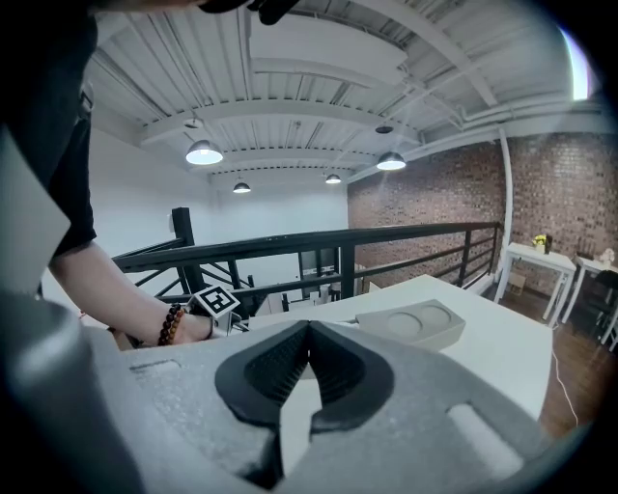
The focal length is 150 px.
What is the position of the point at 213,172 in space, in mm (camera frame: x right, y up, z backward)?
(-3463, 2802, -4323)

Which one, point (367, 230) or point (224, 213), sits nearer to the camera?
point (367, 230)

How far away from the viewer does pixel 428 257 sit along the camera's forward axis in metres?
0.840

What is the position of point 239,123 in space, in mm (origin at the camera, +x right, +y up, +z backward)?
(-1351, 2445, -2116)

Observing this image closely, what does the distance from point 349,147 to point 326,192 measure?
243.4 cm

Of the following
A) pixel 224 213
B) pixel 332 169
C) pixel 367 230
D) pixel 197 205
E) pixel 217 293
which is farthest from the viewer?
pixel 332 169

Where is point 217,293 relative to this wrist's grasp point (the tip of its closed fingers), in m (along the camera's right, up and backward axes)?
(-0.184, -0.038, -0.160)

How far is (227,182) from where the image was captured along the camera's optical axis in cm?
474.2

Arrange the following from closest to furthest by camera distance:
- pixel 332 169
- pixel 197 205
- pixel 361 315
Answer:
1. pixel 361 315
2. pixel 197 205
3. pixel 332 169

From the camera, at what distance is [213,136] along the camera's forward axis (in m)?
2.330

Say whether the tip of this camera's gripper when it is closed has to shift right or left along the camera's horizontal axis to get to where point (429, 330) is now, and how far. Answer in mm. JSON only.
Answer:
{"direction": "right", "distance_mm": 254}

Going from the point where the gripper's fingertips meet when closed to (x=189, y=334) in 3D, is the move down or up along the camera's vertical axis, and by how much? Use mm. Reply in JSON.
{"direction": "down", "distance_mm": 83}

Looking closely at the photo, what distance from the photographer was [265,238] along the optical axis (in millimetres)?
562

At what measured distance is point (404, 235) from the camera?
0.726 meters

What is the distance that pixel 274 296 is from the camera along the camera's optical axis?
461.6 cm

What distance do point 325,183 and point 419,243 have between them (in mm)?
4226

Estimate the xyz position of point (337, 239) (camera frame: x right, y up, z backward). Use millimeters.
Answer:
(119, 45, -630)

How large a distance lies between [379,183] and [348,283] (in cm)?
467.5

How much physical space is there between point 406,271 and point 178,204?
6094 millimetres

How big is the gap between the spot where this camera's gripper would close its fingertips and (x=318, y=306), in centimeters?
40.6

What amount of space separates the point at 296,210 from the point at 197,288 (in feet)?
15.469

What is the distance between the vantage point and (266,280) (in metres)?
5.589

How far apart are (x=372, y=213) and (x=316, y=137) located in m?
3.084

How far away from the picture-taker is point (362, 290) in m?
5.561

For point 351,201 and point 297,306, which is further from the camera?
point 351,201

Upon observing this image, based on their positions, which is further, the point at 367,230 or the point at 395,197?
the point at 395,197

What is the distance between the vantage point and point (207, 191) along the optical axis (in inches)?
163.81
